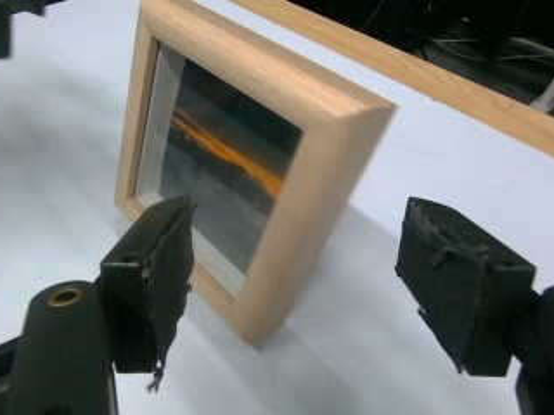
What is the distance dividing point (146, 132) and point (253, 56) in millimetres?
81

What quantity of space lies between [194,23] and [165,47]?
0.075ft

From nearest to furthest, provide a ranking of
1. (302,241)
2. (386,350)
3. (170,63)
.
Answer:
(302,241), (170,63), (386,350)

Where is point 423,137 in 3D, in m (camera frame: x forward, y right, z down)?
(0.302, 0.115, -0.055)

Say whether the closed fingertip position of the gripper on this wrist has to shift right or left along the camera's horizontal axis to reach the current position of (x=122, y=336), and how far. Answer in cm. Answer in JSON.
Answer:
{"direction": "left", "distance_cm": 3.1}

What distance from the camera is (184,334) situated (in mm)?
185

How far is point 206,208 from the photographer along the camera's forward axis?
179 millimetres

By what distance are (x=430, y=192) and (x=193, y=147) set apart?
0.552 feet

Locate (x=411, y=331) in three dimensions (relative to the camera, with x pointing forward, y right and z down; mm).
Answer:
(195, 68, 63)

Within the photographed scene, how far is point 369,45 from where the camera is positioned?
0.442 metres

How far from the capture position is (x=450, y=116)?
0.324m

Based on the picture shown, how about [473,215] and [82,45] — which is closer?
[473,215]

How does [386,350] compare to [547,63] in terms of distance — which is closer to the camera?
[386,350]

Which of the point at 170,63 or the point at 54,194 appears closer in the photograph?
the point at 170,63

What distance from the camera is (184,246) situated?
8.3cm

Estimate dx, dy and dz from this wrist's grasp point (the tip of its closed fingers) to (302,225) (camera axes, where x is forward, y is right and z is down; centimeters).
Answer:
(2.7, 0.6, 0.0)

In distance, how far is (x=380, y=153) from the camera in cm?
28.6

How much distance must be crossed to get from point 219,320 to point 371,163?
159 millimetres

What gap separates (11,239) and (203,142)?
0.137 metres

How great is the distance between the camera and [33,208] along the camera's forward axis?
0.228m

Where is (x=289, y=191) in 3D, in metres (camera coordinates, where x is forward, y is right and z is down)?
(0.136, 0.004, -0.006)

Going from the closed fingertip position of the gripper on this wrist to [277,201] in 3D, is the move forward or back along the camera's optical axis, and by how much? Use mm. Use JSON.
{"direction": "forward", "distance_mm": 32}

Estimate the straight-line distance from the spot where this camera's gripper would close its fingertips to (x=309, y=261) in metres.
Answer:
0.053

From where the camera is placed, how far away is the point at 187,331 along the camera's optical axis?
0.186 metres

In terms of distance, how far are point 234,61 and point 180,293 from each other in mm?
93

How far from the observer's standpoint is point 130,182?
0.203m

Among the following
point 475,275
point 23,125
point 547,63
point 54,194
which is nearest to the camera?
point 475,275
